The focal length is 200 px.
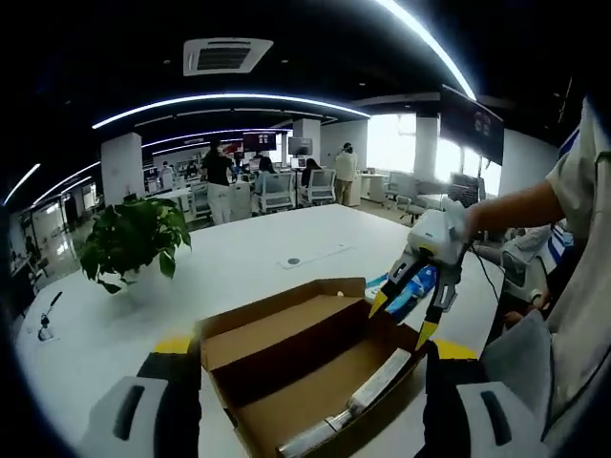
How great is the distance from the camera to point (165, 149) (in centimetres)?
442.6

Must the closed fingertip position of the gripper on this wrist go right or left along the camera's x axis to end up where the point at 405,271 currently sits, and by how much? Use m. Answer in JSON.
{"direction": "right", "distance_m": 0.136}

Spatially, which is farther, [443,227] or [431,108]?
[431,108]

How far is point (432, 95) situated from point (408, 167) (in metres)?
1.96

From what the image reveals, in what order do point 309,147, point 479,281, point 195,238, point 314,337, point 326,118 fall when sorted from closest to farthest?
point 314,337
point 479,281
point 195,238
point 309,147
point 326,118

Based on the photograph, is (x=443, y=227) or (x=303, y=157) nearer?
(x=443, y=227)

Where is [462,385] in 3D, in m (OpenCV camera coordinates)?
(0.271, 0.252, 0.229)

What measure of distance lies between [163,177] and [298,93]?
3.85 meters

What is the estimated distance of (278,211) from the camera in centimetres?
294.7

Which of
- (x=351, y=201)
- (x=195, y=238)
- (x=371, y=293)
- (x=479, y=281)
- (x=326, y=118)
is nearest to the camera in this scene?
(x=371, y=293)

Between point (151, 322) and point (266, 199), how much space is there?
2.52 m

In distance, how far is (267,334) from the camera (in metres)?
0.30

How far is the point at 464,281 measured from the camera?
529mm

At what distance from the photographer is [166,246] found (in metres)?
0.42

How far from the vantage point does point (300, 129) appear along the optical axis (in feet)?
18.24

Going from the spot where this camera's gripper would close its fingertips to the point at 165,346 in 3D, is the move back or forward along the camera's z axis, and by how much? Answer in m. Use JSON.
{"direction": "back", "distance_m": 0.051}

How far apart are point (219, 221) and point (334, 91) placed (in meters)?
3.89

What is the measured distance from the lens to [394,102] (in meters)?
3.47

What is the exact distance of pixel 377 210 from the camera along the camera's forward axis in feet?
13.53

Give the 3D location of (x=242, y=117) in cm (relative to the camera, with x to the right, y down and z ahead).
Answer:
(-221.9, -402.7, 493.0)

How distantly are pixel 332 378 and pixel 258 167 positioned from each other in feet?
10.42

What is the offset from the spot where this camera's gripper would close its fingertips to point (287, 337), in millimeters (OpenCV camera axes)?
(-38, 79, 150)

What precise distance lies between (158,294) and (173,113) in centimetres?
505.6

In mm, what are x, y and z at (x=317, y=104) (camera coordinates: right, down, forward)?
(51, -3527, 3992)

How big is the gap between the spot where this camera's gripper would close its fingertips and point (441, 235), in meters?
0.18

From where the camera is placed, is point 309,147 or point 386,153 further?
point 386,153

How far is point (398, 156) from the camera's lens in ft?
14.27
